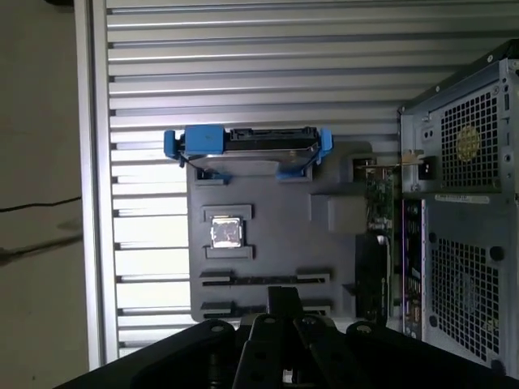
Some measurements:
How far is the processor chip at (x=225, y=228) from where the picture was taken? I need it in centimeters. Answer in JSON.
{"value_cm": 35.8}
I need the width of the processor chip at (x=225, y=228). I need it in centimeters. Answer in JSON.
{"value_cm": 3.4}
